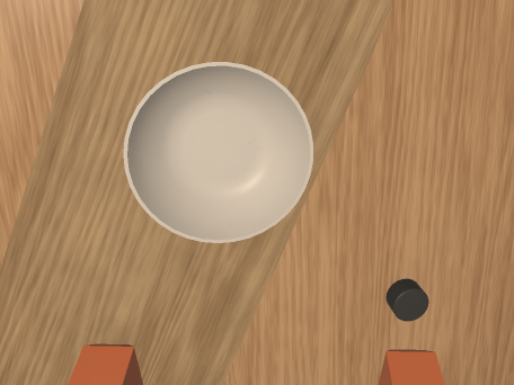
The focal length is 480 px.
Of the cylinder and the bowl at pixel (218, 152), the one closer to the gripper's fingertips is the bowl.
I need to move sideways to line up with the spot at pixel (205, 229), and the move is 6.4 centimeters left.
Laterally, the spot at pixel (140, 234) lies away from the gripper tips by 12.7 centimeters left.
In the gripper's forward direction, the gap from the tips to the spot at pixel (205, 229) measures 23.8 centimeters.
To bring the tool in line with the spot at pixel (140, 338), nudge it left.
